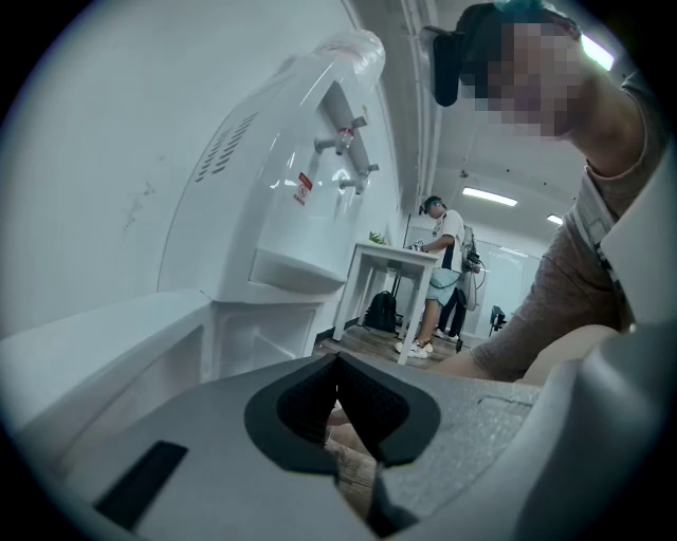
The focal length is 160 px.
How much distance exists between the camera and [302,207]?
0.233 m

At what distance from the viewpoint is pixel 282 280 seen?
174 mm

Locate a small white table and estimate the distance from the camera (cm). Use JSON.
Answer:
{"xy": [397, 259], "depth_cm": 107.2}

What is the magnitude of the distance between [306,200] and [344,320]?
1.085m

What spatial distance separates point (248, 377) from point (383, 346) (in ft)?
4.895

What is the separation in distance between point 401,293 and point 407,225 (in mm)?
1993

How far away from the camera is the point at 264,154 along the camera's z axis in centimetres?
12.6

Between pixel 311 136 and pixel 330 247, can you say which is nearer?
pixel 311 136

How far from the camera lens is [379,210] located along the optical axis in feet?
5.734

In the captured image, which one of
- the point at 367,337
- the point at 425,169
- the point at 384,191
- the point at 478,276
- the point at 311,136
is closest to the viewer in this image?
the point at 311,136

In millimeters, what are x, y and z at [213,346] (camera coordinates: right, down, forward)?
(-148, 91, 152)

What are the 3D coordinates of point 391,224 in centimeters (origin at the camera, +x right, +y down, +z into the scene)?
(98.3, -82.7, 269.7)

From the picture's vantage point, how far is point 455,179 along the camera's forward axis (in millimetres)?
3099

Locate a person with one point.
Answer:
(438,265)

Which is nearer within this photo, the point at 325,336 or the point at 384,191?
the point at 325,336

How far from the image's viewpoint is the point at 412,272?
1.322 m

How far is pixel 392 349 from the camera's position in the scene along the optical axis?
129.7 centimetres

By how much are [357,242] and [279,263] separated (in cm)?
105.9

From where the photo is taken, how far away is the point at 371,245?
1.144 meters
